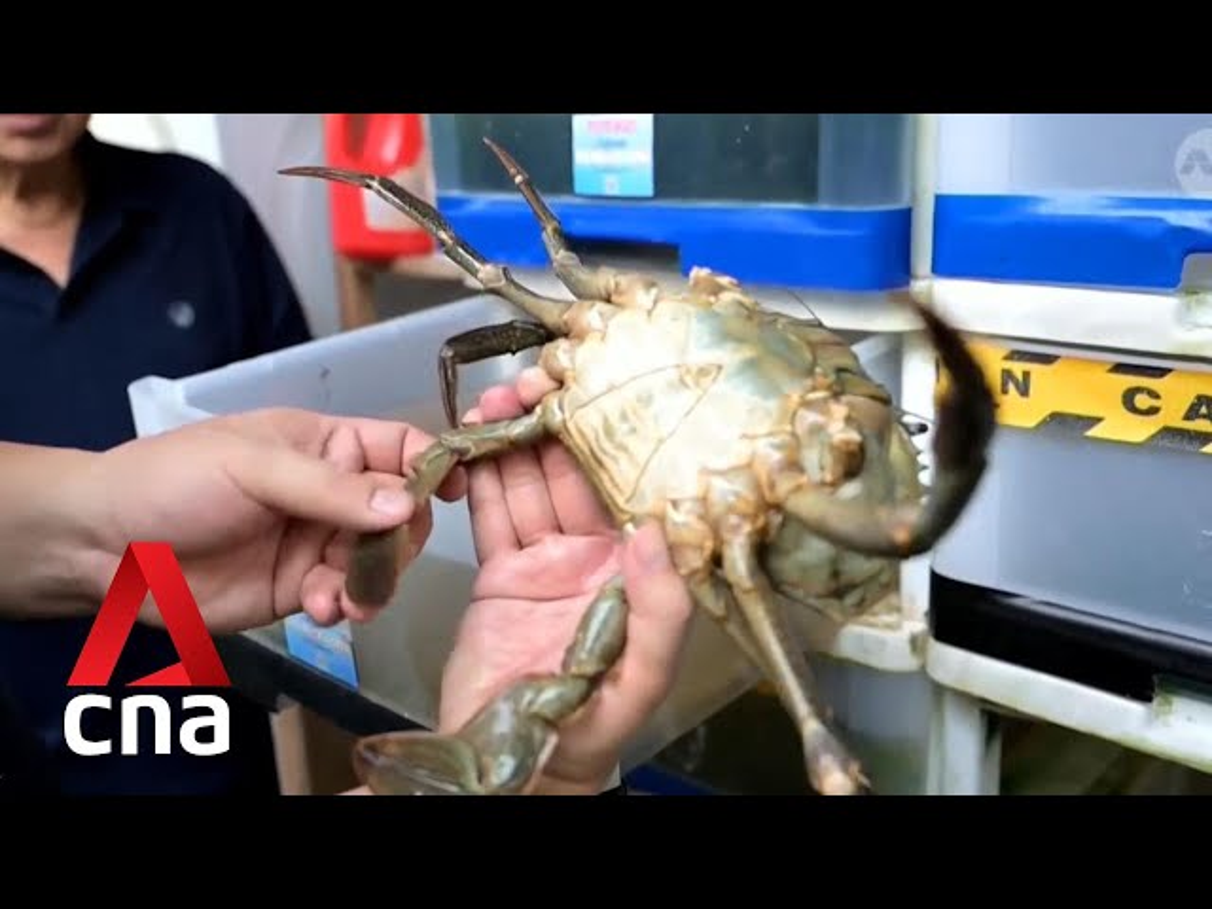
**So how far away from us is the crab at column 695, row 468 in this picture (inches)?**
approximately 31.3 inches

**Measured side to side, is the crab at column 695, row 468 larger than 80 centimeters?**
no

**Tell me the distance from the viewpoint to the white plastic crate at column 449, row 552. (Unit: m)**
approximately 0.936 meters

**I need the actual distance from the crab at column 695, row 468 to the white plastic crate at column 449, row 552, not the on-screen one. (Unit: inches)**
approximately 7.4 inches

